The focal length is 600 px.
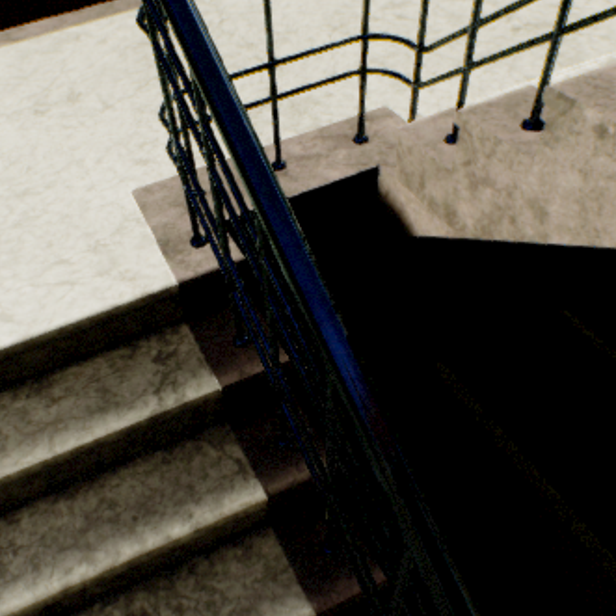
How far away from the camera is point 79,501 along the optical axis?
5.38ft

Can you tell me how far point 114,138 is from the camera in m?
2.37

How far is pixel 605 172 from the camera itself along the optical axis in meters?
1.33

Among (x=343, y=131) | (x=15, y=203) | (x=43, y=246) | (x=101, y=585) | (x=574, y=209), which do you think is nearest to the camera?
(x=574, y=209)

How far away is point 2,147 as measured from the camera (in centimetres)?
236

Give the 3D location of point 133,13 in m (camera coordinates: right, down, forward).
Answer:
(-0.96, -1.58, 3.26)

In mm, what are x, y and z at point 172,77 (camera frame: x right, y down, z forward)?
(-328, -539, 1421)

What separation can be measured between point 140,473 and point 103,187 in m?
1.06

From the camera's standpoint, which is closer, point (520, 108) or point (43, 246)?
point (520, 108)

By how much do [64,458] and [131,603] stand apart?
46 cm

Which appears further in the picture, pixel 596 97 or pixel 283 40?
pixel 283 40

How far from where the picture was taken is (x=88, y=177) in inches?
85.8

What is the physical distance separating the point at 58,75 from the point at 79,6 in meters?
0.80

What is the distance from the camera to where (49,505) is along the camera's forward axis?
64.3 inches

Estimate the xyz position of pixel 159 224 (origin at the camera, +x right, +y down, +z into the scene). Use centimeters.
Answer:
(-51, -27, 197)

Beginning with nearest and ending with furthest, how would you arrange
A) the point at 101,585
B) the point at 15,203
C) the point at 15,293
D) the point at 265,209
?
1. the point at 265,209
2. the point at 101,585
3. the point at 15,293
4. the point at 15,203

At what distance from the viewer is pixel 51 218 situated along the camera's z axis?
79.3 inches

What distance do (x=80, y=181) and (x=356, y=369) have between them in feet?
5.22

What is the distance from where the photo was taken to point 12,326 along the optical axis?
1.66 meters

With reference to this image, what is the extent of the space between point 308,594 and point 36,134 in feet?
6.75

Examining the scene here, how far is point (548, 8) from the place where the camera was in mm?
2952

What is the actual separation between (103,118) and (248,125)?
1643mm

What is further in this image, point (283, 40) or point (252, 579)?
point (283, 40)
